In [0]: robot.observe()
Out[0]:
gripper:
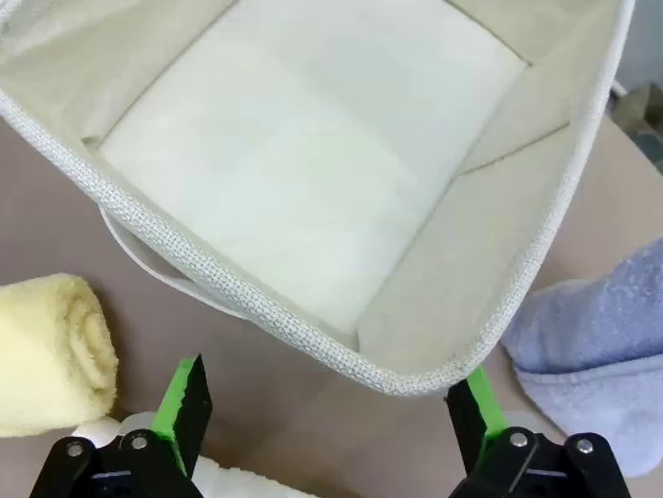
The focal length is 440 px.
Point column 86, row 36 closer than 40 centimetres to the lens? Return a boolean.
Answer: True
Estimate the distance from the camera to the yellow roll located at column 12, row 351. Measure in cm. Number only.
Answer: 15.7
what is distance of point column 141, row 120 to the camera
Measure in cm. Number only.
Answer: 25.8
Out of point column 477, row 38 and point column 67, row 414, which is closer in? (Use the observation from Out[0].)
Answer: point column 67, row 414
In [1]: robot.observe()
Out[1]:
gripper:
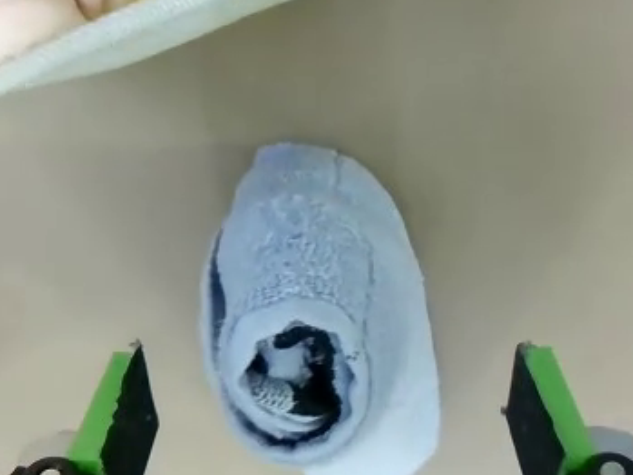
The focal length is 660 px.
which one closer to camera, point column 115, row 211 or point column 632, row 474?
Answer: point column 632, row 474
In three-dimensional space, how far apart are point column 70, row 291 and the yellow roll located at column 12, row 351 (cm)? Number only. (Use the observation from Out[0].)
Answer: 4.3
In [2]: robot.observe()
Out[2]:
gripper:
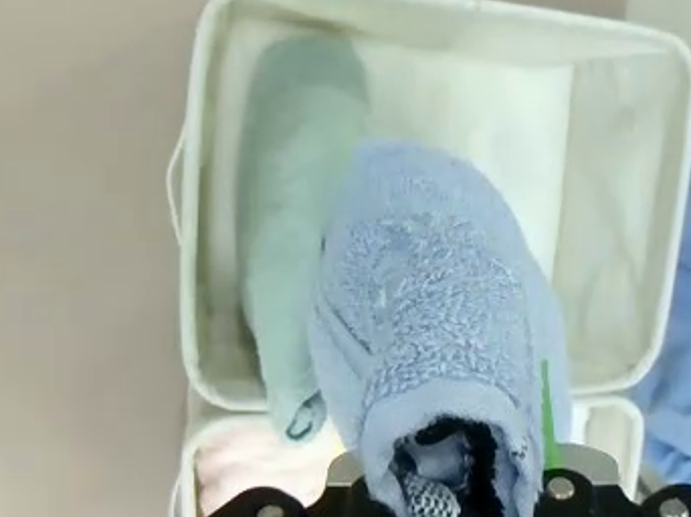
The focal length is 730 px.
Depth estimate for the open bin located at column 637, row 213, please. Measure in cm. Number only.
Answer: 44.4
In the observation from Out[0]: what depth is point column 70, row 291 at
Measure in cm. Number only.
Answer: 18.9
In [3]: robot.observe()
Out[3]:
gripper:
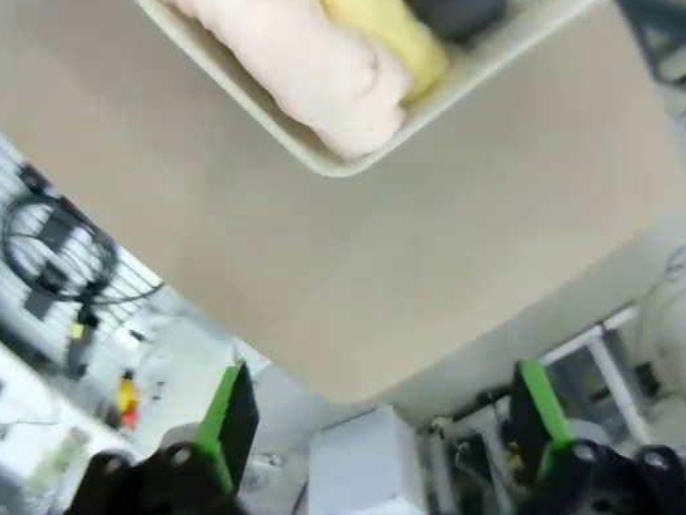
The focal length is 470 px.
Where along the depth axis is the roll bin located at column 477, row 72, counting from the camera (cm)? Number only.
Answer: 28.7
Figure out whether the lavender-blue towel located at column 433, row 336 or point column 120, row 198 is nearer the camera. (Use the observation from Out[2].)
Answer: lavender-blue towel located at column 433, row 336
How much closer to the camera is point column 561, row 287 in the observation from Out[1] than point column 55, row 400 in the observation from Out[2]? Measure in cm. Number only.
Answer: 19.6
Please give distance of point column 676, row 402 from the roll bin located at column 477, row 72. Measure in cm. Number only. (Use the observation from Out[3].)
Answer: 296.5
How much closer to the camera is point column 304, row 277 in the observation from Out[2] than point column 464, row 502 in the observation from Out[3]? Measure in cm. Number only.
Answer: 156.8
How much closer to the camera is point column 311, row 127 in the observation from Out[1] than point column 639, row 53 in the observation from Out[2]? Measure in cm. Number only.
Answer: 13.3
